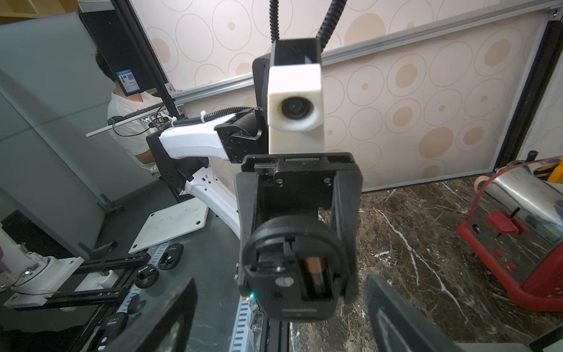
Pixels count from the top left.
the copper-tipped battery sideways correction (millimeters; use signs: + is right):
18
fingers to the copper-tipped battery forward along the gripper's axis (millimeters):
13
